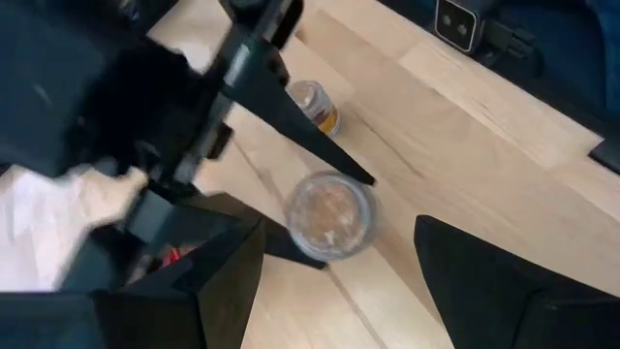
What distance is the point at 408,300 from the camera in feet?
0.810

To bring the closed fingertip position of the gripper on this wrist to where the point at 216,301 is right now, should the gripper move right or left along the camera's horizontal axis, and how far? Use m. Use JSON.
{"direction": "left", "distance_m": 0.031}

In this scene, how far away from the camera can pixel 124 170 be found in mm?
133

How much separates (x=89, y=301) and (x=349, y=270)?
252mm

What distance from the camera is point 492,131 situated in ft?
0.871

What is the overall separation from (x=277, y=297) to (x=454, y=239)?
236mm

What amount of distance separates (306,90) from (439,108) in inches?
4.88

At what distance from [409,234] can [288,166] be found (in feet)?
0.459

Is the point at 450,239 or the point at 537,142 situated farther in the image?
the point at 537,142

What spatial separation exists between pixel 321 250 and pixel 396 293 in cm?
14.9

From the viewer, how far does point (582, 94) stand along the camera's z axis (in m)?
0.250

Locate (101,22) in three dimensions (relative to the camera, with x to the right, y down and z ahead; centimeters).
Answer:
(-6.2, -4.5, 9.1)

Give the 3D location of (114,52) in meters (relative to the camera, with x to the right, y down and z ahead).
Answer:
(-0.062, -0.039, 0.097)

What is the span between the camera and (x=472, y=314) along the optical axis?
3.01 inches

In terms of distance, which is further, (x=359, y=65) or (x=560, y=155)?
(x=359, y=65)

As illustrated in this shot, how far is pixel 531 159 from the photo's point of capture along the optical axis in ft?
0.811

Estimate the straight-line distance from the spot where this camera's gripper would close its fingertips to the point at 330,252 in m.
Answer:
0.025

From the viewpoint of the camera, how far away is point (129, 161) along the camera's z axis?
133mm

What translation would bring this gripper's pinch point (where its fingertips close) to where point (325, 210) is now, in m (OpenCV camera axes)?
(-0.005, -0.005, 0.026)

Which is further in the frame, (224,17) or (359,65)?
(224,17)

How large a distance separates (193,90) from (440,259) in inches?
4.69

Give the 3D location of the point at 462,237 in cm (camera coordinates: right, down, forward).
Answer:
(4.0, 1.6, 8.3)

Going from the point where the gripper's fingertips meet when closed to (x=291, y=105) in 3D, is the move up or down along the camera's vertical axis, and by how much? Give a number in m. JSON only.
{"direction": "up", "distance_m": 0.051}

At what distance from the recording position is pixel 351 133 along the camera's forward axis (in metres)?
0.316

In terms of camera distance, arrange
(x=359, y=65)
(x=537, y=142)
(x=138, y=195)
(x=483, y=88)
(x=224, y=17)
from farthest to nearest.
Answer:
(x=224, y=17), (x=359, y=65), (x=483, y=88), (x=537, y=142), (x=138, y=195)

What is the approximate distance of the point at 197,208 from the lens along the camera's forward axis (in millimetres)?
138

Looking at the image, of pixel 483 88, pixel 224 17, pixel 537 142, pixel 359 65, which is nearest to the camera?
pixel 537 142
